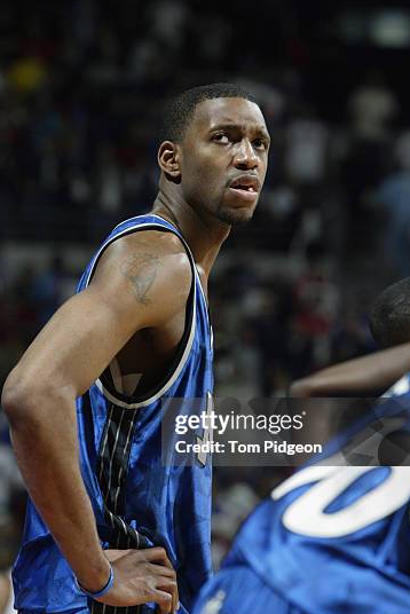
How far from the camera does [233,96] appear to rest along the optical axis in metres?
5.43

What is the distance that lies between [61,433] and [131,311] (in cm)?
31

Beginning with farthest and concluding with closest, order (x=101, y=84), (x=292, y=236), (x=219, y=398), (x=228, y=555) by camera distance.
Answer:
(x=101, y=84) > (x=292, y=236) > (x=219, y=398) > (x=228, y=555)

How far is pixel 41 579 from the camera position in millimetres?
4902

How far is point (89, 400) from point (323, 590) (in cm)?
117

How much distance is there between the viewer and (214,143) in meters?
5.35

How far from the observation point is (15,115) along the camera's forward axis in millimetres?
18323

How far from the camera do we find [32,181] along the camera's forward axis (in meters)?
16.7

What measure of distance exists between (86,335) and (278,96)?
15761 mm

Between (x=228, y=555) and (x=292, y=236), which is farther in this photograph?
(x=292, y=236)

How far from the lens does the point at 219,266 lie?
15688mm

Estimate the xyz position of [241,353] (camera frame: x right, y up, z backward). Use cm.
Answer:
(16, -20, -1054)

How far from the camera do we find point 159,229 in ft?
16.1

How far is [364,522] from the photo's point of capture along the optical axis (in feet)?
12.8

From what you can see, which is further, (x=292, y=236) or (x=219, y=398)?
(x=292, y=236)

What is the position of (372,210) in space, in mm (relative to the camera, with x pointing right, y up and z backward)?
(1210, 698, -17357)

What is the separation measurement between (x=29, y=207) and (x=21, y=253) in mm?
630

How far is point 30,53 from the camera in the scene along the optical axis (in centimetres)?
2051

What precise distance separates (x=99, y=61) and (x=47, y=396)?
16518 mm

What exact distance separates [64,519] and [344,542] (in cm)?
72

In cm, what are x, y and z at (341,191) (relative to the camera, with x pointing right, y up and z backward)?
(102, 86, -1801)

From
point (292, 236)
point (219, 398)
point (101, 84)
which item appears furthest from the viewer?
point (101, 84)
